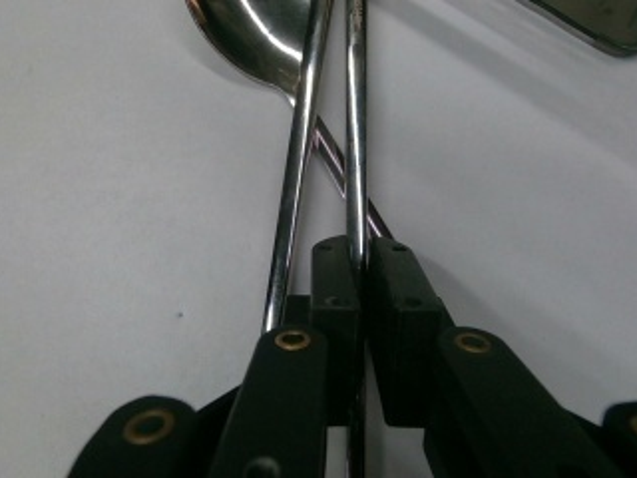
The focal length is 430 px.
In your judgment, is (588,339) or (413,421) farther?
(588,339)

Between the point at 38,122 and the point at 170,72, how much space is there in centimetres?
4.0

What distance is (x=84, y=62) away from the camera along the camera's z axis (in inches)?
5.08

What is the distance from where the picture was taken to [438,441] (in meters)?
0.069

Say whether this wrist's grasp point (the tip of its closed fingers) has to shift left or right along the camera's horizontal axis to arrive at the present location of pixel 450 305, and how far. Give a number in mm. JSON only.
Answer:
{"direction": "right", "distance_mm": 25}

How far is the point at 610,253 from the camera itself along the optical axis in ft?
0.367

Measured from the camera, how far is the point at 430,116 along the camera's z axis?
12.4 cm

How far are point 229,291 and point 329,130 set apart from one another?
4.9cm

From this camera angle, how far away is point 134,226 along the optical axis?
0.115m

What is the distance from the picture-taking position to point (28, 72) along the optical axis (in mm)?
128

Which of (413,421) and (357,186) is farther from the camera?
(357,186)

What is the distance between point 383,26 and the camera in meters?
0.133

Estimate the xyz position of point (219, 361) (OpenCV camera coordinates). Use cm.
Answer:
(-2.4, 3.0, 10.5)

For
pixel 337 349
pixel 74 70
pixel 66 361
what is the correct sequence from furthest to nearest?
1. pixel 74 70
2. pixel 66 361
3. pixel 337 349

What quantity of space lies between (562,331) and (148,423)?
0.096m

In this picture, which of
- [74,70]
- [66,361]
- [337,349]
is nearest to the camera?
[337,349]

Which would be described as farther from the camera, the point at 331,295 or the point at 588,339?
the point at 588,339

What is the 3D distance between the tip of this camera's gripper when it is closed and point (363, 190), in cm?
2.0

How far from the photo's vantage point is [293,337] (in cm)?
7.1

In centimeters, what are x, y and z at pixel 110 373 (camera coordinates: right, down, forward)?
(-5.0, 3.3, 10.4)

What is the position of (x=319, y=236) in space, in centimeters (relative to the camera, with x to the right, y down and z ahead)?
(0.0, -0.1, 9.6)

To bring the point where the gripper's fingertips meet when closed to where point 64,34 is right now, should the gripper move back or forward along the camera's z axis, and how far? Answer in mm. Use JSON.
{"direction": "forward", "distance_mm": 19}

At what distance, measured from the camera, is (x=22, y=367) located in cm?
10.4

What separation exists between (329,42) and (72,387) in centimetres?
10.8

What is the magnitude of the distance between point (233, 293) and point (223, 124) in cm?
4.9

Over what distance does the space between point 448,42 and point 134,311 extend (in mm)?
118

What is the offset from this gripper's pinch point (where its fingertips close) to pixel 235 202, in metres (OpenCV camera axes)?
(-0.030, -0.017, 0.004)
